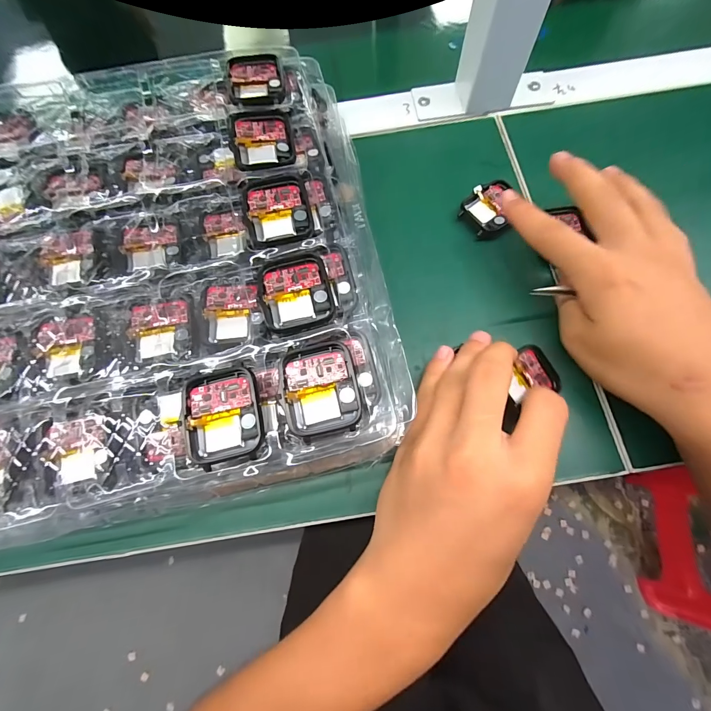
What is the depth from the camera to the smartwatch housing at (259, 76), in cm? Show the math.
Opposite edges: (228, 79), (282, 79)
Actual size parallel to the image plane ≈ 3.7 cm
Size in the image = 282 - 228 = 54 px
Focal length ≈ 350 px
Distance from the camera = focal length * actual size / size in the image = 350 * 3.7 / 54 = 24.0 cm
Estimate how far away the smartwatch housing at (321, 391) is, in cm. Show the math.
Opposite edges: (310, 351), (329, 433)
Actual size parallel to the image plane ≈ 4.1 cm
Size in the image = sqrt((329 - 310)^2 + (433 - 351)^2) = 84 px
Distance from the camera = focal length * actual size / size in the image = 350 * 4.1 / 84 = 17.1 cm
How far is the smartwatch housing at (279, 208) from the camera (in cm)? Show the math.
Opposite edges: (247, 217), (308, 205)
Actual size parallel to the image plane ≈ 3.7 cm
Size in the image = sqrt((308 - 247)^2 + (217 - 205)^2) = 62 px
Distance from the camera = focal length * actual size / size in the image = 350 * 3.7 / 62 = 20.9 cm
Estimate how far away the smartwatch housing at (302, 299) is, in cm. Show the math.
Opposite edges: (263, 305), (330, 286)
Actual size parallel to the image plane ≈ 3.8 cm
Size in the image = sqrt((330 - 263)^2 + (305 - 286)^2) = 70 px
Distance from the camera = focal length * actual size / size in the image = 350 * 3.8 / 70 = 19.0 cm
